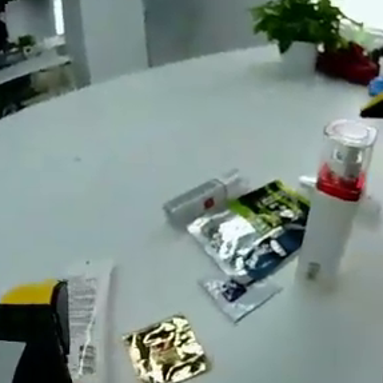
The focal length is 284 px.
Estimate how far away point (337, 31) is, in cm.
88.7
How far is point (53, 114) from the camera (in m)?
0.737
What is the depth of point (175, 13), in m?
2.920
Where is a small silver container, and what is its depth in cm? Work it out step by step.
Location: (200, 196)
Edge pixels: (200, 184), (214, 213)
Apparent span = sqrt((214 - 200)^2 + (213 - 184)^2) = 32 px
Real span ≈ 4.1 cm
Distance = focal length * real span / apparent span = 284 * 4.1 / 32 = 36.4 cm
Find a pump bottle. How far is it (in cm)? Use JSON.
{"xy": [331, 200], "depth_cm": 19.8}
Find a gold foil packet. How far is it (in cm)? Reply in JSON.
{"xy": [163, 348], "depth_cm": 20.3}
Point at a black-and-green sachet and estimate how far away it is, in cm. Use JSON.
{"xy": [254, 231], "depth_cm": 32.2}
